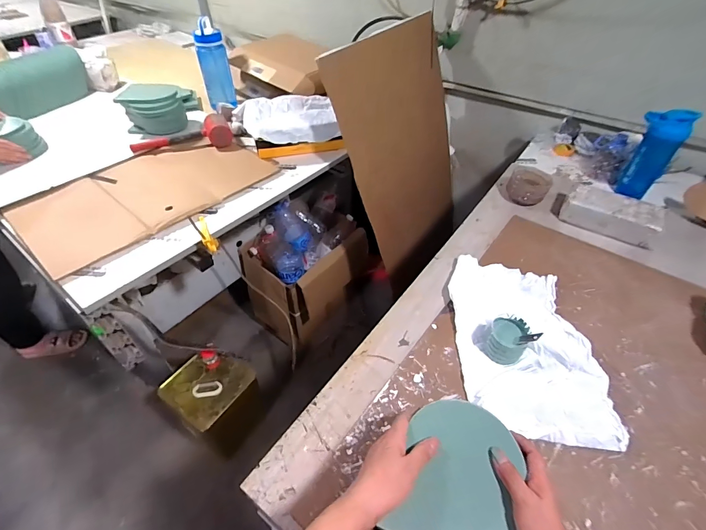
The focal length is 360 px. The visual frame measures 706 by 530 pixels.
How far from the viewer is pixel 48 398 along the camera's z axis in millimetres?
1514

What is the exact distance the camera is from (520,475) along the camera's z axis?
409 millimetres

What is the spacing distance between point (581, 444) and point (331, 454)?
364mm

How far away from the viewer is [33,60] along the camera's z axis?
133.5 cm

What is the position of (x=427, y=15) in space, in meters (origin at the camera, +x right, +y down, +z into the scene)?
(0.239, -0.801, 1.166)

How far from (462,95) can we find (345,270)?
0.847 metres

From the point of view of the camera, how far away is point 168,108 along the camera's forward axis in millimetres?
1225

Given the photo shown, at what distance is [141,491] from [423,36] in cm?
180.9

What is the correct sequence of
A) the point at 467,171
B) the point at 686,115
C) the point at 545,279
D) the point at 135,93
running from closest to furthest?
the point at 545,279 < the point at 686,115 < the point at 135,93 < the point at 467,171

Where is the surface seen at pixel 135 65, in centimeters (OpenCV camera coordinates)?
(-115.0, -105.8, 192.1)

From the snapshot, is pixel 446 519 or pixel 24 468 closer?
pixel 446 519

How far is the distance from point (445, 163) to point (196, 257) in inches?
39.60

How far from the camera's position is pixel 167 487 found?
4.155 feet

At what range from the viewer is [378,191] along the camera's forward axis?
1.291 meters

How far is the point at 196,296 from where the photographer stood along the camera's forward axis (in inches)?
56.45

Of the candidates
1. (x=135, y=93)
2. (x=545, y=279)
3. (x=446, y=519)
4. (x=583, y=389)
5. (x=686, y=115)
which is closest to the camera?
(x=446, y=519)

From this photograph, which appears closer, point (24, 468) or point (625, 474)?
point (625, 474)

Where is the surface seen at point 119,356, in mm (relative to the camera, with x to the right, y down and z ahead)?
(-573, 225, 889)

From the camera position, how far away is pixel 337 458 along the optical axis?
20.51 inches

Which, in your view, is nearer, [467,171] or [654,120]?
[654,120]

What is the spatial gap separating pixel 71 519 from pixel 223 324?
0.831 metres

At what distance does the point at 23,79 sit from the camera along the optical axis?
4.344 ft

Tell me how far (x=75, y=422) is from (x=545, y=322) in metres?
1.723
